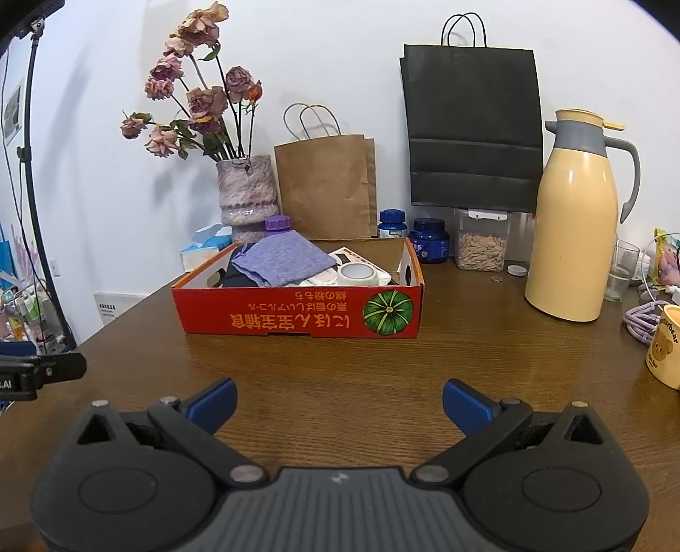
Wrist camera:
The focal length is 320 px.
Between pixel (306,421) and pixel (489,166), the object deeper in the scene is pixel (489,166).
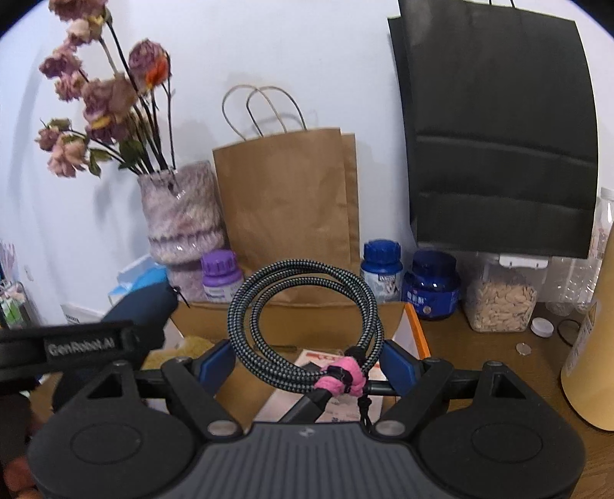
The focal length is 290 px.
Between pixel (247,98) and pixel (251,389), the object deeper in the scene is pixel (247,98).
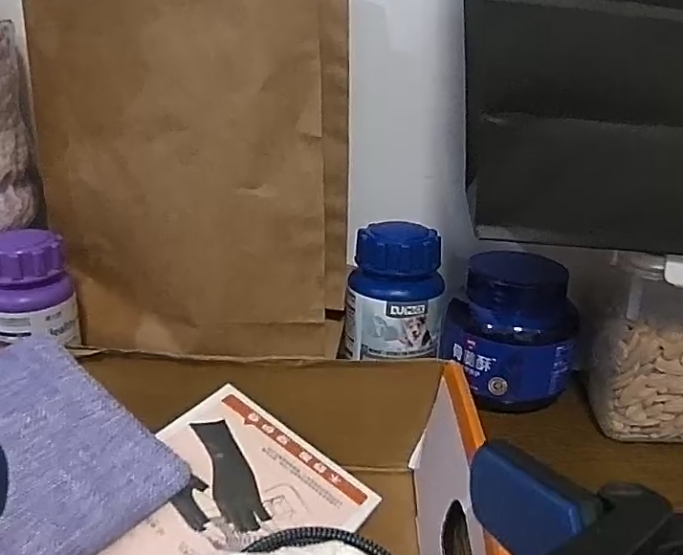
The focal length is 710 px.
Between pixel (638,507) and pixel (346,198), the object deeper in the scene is pixel (346,198).
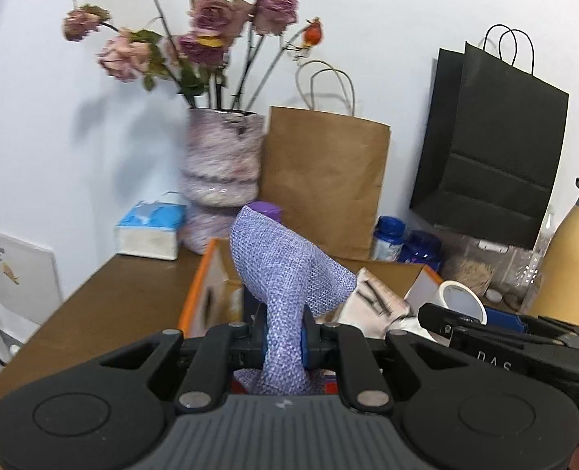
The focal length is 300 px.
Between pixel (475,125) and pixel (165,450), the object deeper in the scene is pixel (475,125).
